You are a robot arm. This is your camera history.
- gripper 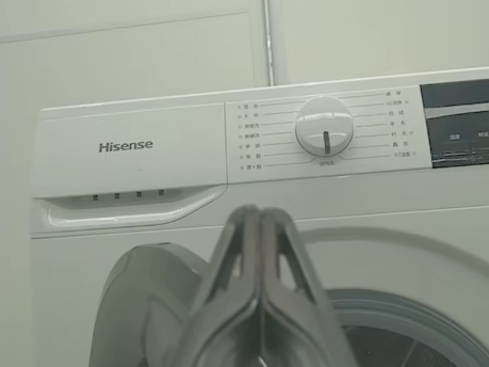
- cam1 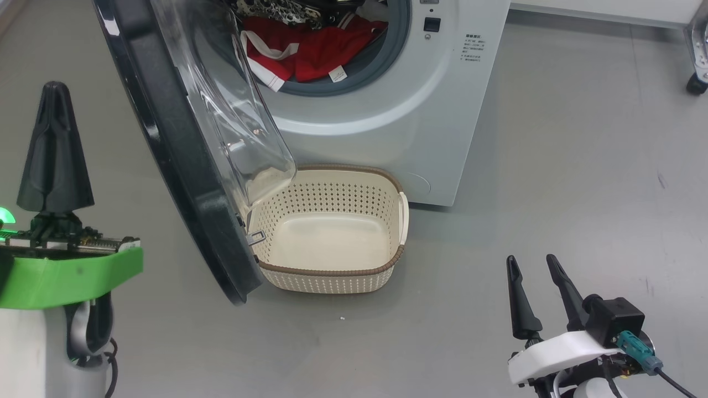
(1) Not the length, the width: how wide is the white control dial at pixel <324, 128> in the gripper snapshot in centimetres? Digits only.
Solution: 4.3
